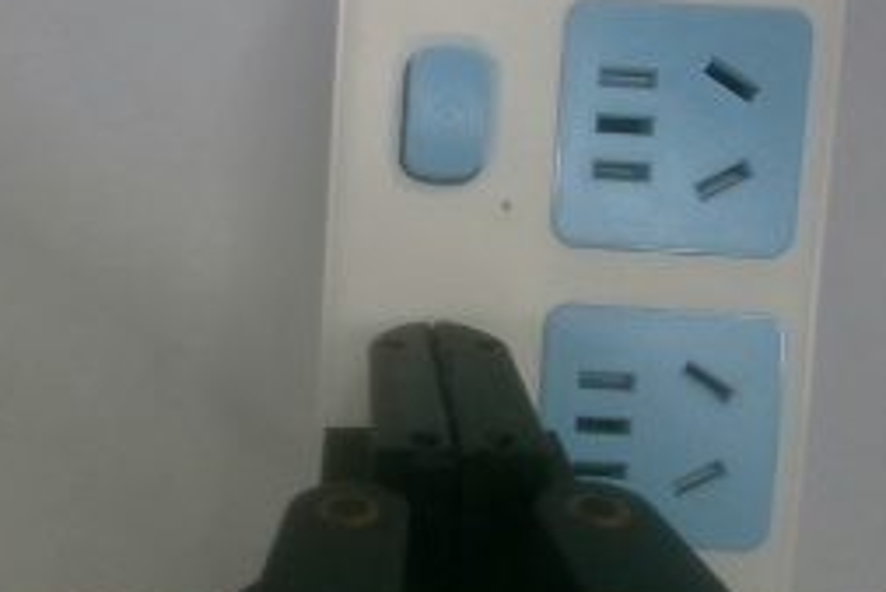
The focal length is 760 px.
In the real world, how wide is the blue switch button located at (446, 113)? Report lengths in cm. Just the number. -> 1.1
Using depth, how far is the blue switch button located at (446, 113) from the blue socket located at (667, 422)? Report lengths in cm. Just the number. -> 5.3
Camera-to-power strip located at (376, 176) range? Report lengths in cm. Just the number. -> 10.7
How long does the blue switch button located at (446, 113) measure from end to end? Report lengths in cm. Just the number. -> 1.8
